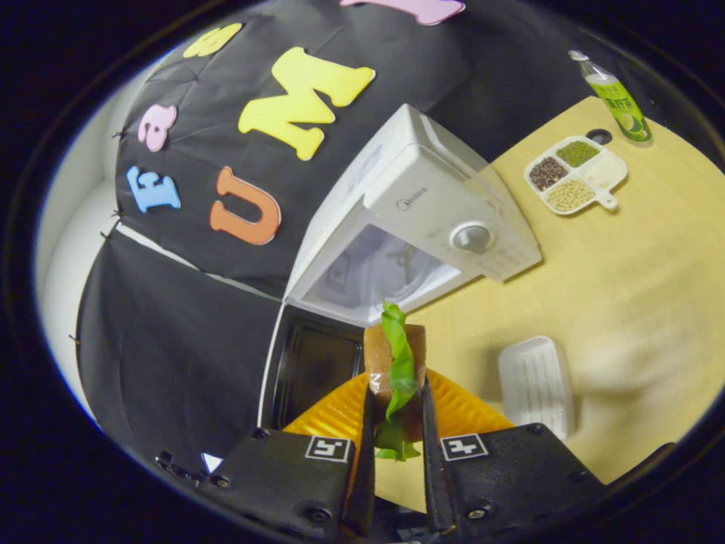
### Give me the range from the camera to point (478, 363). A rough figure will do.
~30 cm

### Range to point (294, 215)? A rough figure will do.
~80 cm

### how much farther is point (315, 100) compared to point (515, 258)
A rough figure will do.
~20 cm

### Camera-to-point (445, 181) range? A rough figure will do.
~19 cm

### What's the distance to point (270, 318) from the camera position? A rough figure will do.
~109 cm

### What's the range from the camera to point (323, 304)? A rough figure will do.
~48 cm

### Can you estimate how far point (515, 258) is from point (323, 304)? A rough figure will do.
~36 cm

